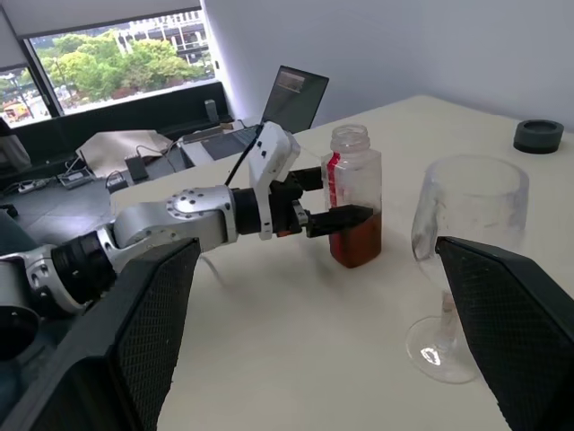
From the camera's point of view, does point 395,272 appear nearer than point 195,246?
No

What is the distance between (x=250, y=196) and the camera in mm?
359

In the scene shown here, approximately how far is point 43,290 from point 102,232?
6.8 centimetres

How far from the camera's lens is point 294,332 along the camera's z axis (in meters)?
0.345

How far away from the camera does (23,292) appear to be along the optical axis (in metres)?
0.300

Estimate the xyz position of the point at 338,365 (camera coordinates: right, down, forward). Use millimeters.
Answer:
(50, 132, 309)

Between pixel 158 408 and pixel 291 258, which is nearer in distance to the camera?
pixel 158 408

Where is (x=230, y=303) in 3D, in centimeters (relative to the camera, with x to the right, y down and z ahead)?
(-5.5, 9.7, 38.7)

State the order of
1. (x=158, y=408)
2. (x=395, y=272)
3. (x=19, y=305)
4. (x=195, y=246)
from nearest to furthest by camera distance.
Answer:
(x=158, y=408)
(x=195, y=246)
(x=19, y=305)
(x=395, y=272)

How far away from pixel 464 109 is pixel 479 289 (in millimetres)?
819

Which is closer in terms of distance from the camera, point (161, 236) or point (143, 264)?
point (143, 264)

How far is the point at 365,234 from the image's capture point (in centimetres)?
39.1

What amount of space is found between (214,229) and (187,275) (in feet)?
0.862

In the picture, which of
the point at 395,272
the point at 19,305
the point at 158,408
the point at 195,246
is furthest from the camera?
the point at 395,272

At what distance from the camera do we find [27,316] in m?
0.291

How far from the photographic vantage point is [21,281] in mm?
304

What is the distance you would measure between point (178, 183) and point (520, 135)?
2.005ft

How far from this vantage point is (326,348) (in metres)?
0.325

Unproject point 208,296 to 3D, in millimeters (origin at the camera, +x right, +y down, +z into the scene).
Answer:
(-83, 92, 401)

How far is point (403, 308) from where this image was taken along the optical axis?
0.350 meters

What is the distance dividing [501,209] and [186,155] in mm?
1013

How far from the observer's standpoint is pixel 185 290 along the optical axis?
0.089 m
